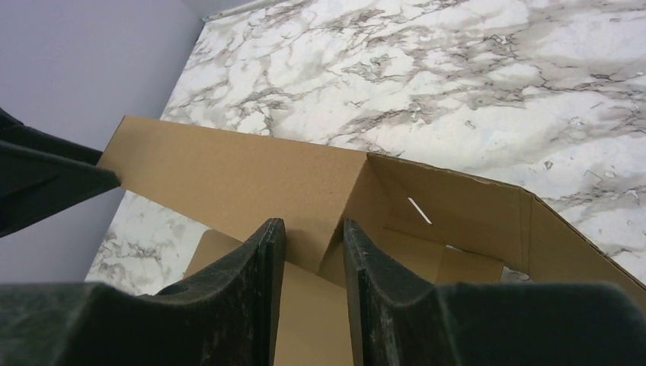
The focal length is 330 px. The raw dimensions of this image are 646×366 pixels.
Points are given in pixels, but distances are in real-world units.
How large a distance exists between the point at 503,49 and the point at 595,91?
9.6cm

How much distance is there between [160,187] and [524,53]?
0.354m

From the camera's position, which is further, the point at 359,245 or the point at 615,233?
the point at 615,233

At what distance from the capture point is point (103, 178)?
0.241 metres

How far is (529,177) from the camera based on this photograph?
0.929 feet

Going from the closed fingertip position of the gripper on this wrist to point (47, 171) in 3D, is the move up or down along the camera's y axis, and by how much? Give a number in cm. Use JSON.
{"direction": "up", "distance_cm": 2.8}

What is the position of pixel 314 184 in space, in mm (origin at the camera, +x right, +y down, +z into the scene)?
(-5, 0, 162)

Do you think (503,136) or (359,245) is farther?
(503,136)

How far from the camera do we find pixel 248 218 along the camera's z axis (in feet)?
0.569

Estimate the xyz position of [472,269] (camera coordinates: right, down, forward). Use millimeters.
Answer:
(119, 68, 265)

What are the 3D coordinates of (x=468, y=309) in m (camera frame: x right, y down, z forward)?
(0.014, 0.012, 0.032)

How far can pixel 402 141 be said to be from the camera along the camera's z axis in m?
0.359

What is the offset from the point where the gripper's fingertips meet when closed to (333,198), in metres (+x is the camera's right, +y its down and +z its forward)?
(0.009, -0.013, 0.004)

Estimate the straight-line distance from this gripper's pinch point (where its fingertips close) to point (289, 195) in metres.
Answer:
0.026

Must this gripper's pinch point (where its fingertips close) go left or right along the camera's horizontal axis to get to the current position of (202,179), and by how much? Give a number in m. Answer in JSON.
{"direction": "left", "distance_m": 0.072}

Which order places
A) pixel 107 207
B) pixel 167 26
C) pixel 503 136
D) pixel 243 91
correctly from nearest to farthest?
pixel 503 136 < pixel 243 91 < pixel 107 207 < pixel 167 26

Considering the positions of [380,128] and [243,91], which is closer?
[380,128]

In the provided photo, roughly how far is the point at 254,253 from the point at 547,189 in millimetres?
270

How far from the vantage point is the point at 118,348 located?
1.45 inches

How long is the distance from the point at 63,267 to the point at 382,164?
26.34 inches

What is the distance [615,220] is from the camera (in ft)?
0.799

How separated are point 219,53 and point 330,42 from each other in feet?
0.857

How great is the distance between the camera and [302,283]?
354 mm

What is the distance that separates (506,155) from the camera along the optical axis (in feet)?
0.983

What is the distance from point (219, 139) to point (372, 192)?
0.356 ft

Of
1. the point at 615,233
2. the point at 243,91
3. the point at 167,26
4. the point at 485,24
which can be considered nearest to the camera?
the point at 615,233

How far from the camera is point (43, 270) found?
560mm
